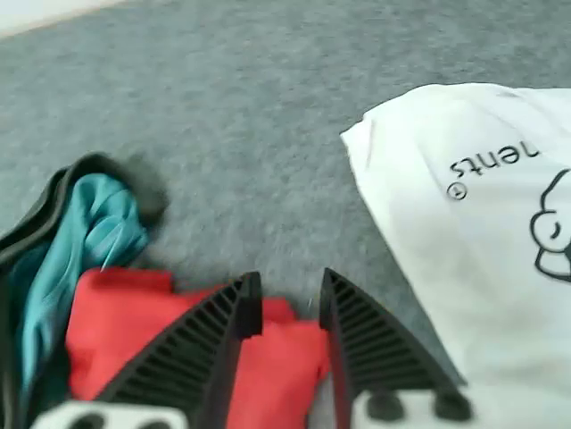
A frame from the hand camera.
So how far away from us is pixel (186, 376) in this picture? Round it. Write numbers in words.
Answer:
Nine centimetres
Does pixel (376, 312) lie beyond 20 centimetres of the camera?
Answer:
No
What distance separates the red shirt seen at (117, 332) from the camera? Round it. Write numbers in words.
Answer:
Twenty-two centimetres
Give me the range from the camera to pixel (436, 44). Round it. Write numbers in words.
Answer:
Twenty-six centimetres
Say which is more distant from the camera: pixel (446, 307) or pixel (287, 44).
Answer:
Pixel (287, 44)
